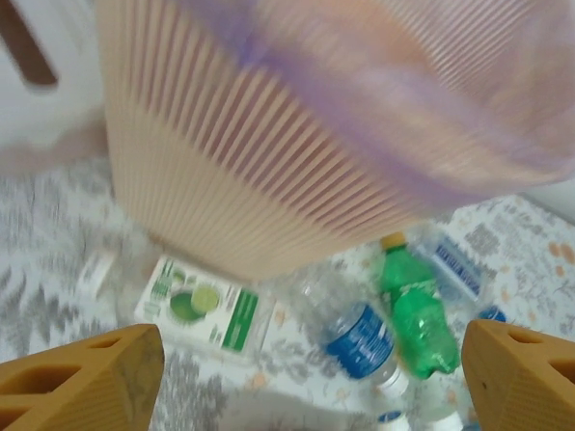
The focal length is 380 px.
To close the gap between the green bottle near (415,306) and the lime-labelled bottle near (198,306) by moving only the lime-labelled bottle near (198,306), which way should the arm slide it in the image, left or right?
right
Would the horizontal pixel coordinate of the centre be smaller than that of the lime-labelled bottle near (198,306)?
no
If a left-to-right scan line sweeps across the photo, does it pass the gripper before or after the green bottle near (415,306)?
before
